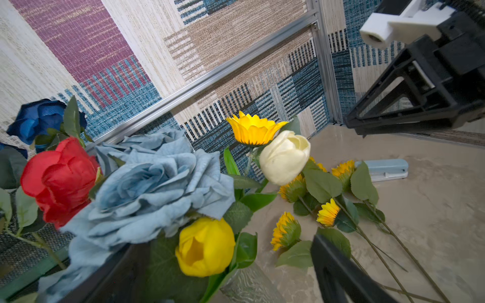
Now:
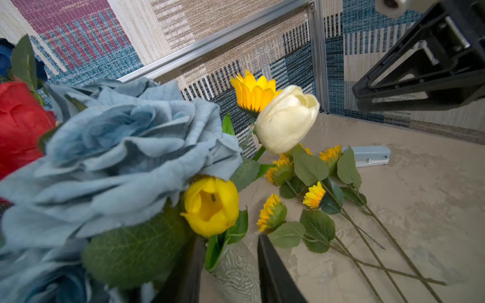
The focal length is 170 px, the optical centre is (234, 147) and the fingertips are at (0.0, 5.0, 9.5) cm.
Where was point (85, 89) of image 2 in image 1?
[120, 147]
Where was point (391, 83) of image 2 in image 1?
[376, 115]
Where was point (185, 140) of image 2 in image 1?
[185, 189]
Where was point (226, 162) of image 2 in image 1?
[220, 202]
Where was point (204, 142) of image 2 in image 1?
[201, 187]
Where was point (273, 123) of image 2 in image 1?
[275, 163]
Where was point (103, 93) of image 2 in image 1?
[132, 153]
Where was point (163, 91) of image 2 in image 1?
[174, 147]
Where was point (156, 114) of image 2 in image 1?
[165, 170]
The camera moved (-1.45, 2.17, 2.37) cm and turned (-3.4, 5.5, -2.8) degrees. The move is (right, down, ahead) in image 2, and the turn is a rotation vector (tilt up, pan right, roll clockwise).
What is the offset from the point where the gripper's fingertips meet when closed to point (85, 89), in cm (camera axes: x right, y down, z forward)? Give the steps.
Same point in image 1: (120, 147)
Lens distortion: small, but non-square pixels can throw off triangulation
Depth ≈ 8.8 cm
Right of the camera ≈ -7.8 cm
Down from the camera ≈ -2.8 cm
From the fingertips = (right, down, depth) - fingertips = (-7.8, -2.8, 8.8) - (0.0, 5.0, 9.5) = (-7.8, -7.8, -0.7) cm
Between the fingers? no
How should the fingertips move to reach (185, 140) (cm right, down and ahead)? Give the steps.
Same point in image 1: (185, 189)
Lens distortion: small, but non-square pixels can throw off triangulation
Depth ≈ 7.6 cm
Right of the camera = (x - centre x) · depth / focal length = (185 - 234) · 7.6 / 170 = -2.2 cm
Down from the camera = (y - centre y) · depth / focal length = (140 - 147) · 7.6 / 170 = -0.3 cm
From the fingertips = (right, down, depth) - fingertips = (-2.2, -0.3, 7.6) - (0.0, 5.0, 9.5) = (-2.2, -5.3, -1.9) cm
Between the fingers? no
